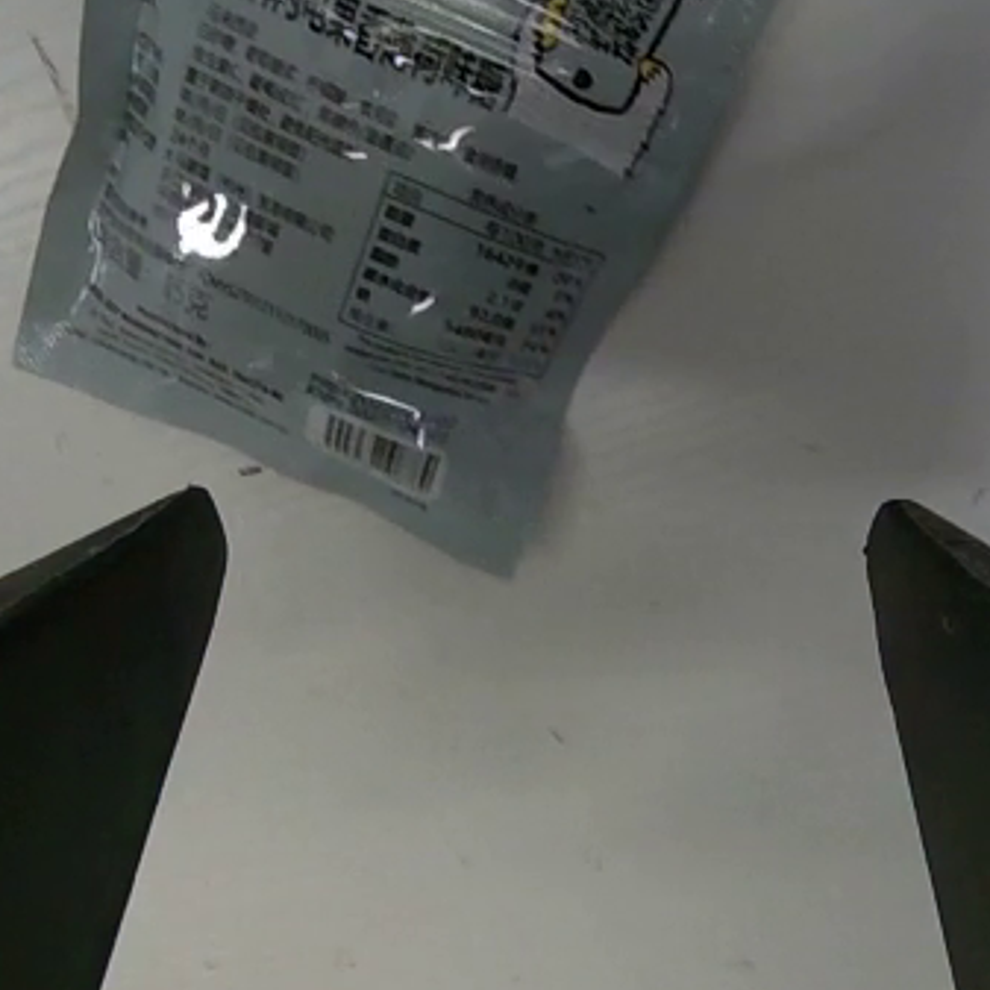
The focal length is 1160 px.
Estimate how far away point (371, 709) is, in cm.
22.0
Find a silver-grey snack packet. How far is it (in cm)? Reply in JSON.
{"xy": [409, 60], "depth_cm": 16.0}
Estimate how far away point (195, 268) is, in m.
0.178
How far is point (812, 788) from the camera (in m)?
0.211
